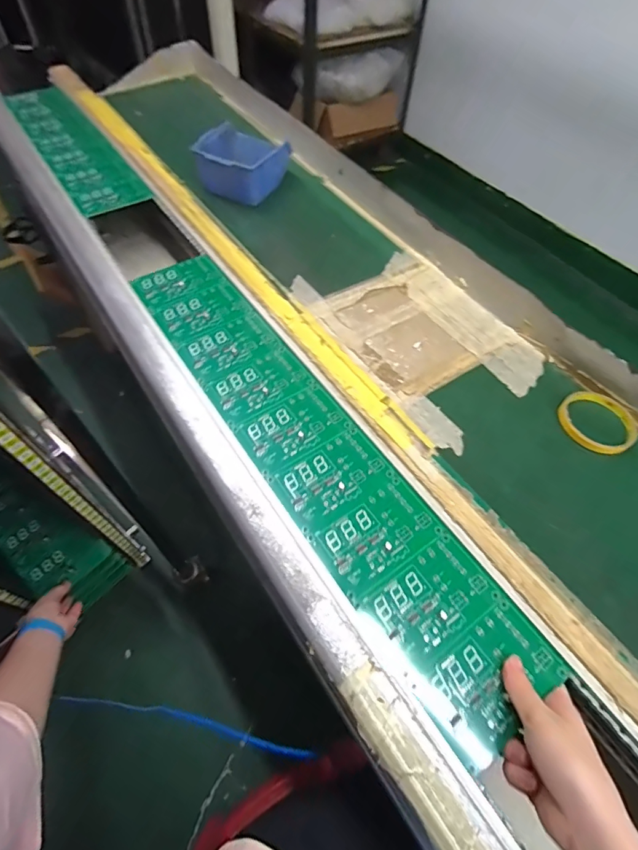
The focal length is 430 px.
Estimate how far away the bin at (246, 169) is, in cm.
75.5
